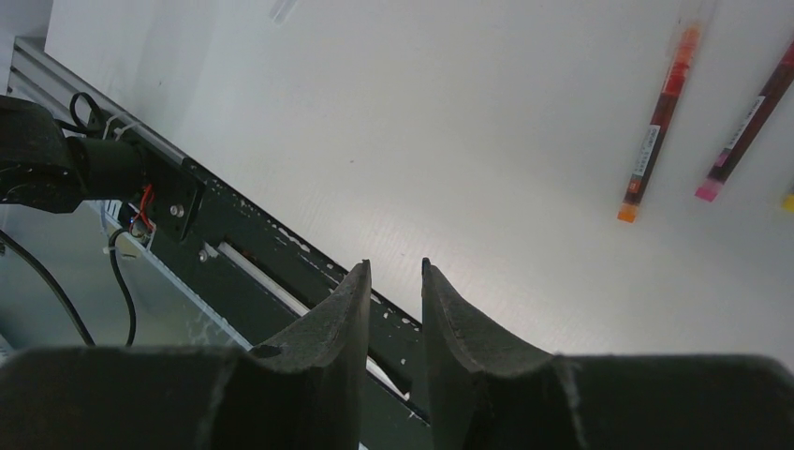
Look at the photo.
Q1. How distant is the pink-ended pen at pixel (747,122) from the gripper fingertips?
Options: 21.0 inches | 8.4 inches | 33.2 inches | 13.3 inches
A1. 8.4 inches

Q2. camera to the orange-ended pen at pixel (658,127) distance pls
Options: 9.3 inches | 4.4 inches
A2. 9.3 inches

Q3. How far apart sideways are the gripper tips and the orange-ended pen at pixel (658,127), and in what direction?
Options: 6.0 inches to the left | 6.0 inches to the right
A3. 6.0 inches to the right

